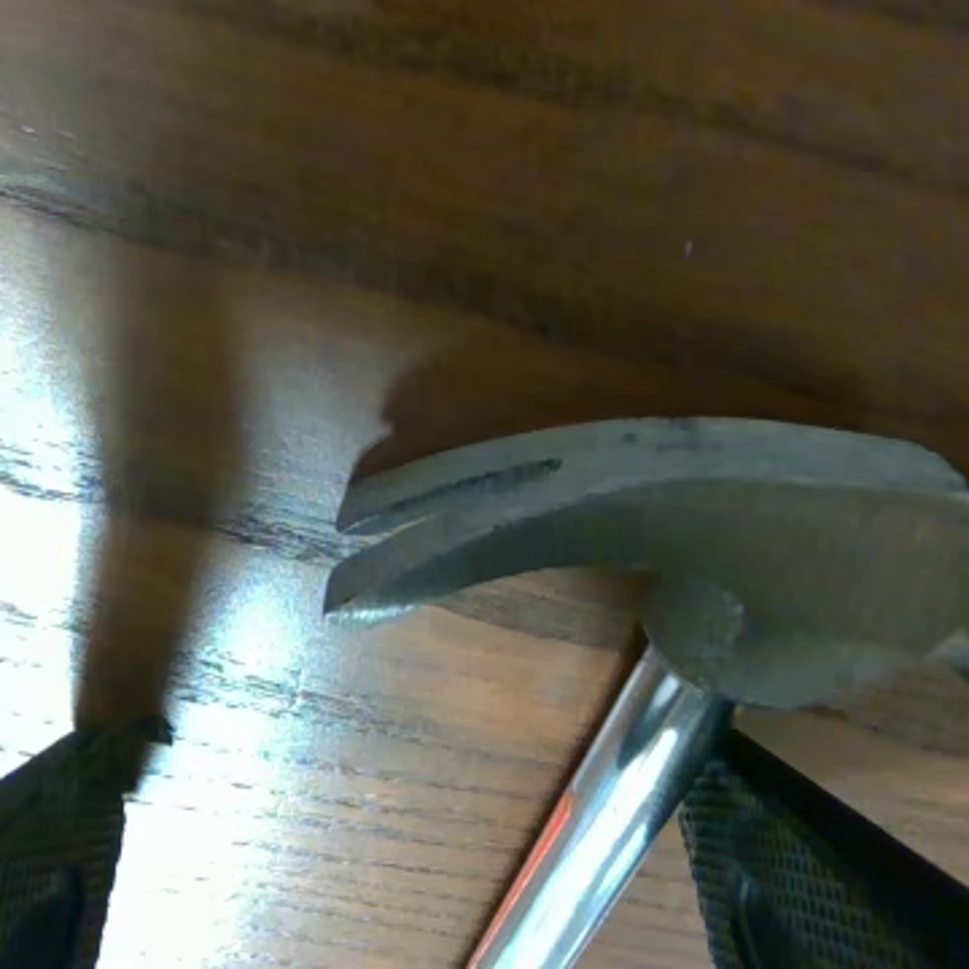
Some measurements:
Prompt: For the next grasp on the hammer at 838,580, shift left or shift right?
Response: My answer: right.

